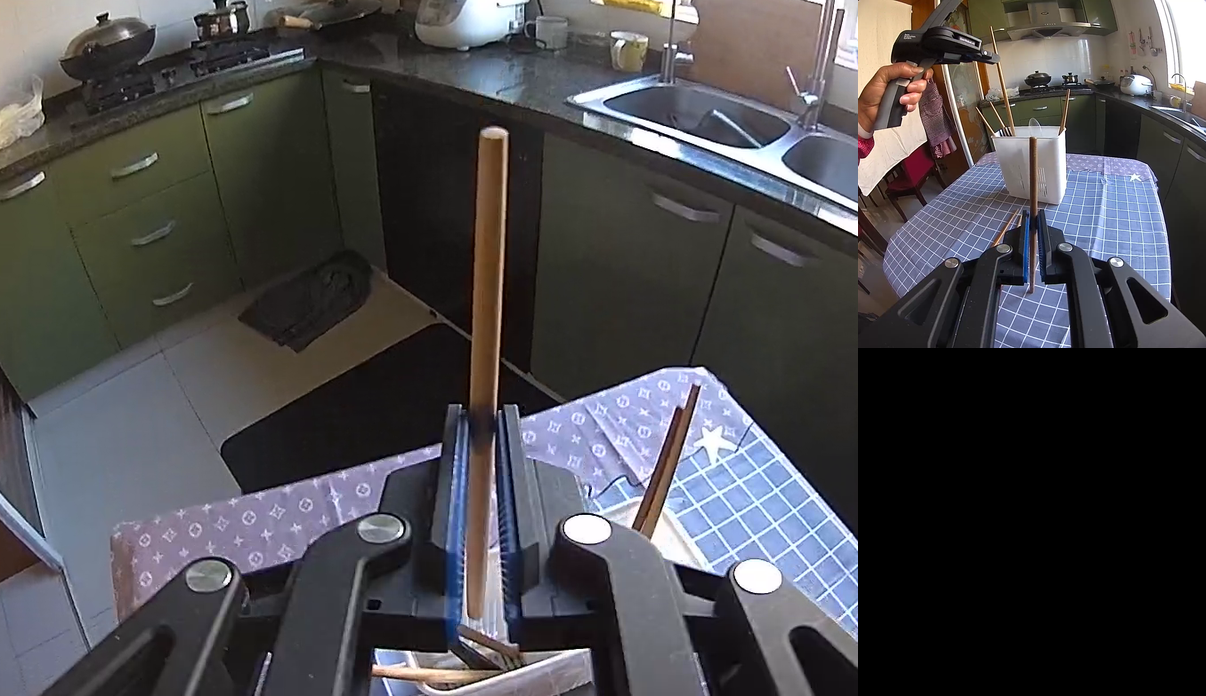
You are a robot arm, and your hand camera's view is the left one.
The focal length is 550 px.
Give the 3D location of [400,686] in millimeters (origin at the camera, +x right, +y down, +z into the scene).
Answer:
(-26, 242, 335)

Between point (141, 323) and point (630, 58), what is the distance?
162.0 centimetres

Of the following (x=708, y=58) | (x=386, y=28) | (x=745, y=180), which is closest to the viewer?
(x=745, y=180)

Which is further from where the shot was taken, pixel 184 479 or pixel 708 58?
pixel 184 479

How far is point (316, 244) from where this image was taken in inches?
74.23

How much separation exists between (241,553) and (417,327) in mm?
1324

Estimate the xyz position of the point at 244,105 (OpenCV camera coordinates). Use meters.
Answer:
(-0.552, -0.690, 1.427)

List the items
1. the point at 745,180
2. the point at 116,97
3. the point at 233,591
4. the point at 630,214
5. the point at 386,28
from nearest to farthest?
the point at 233,591 < the point at 745,180 < the point at 630,214 < the point at 116,97 < the point at 386,28

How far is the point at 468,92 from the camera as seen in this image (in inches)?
41.81

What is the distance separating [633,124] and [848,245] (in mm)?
447

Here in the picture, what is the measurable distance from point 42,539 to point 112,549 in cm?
96.7

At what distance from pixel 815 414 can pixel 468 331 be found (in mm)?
998

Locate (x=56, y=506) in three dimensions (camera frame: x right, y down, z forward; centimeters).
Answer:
(-105.8, 47.2, 124.6)

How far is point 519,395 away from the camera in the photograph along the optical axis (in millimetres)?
1435

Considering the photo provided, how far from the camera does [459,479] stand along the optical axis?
9.8 centimetres

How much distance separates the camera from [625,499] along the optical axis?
43.4 centimetres

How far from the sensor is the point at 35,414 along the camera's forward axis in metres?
1.481

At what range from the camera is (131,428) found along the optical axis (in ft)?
4.794

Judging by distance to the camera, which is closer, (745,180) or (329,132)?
(745,180)

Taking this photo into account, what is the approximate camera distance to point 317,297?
1.848 meters

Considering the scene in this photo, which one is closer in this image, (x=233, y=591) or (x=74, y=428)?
(x=233, y=591)

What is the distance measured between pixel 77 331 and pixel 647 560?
178.1 centimetres

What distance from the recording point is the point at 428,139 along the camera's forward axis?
1270 mm
